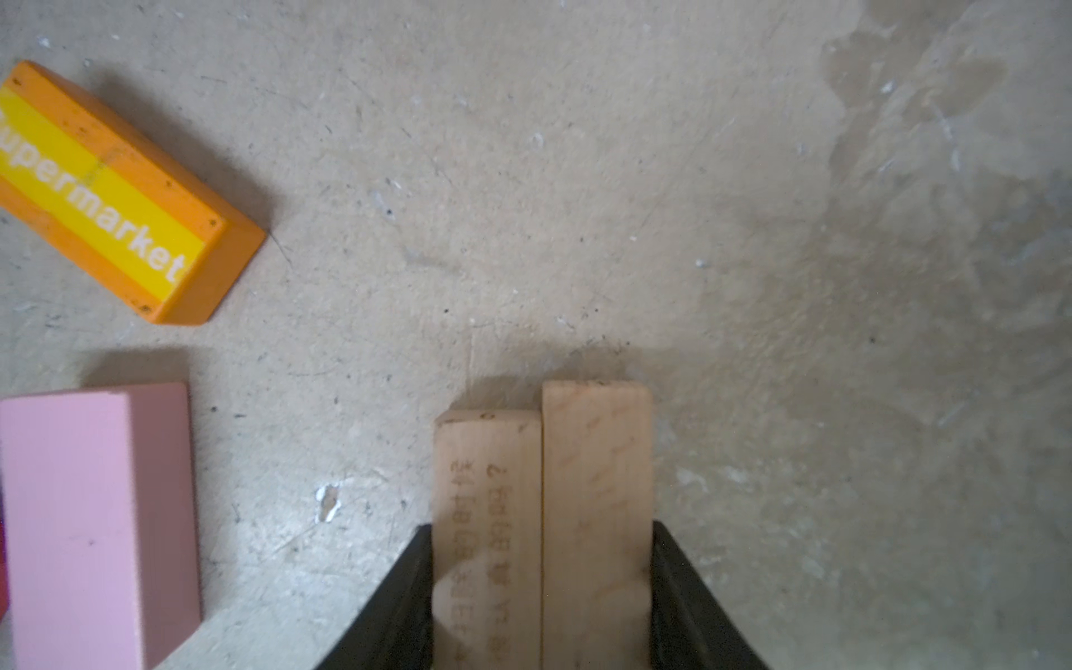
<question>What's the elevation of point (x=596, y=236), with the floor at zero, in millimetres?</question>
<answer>approximately 0 mm</answer>
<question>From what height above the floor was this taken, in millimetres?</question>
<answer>approximately 99 mm</answer>
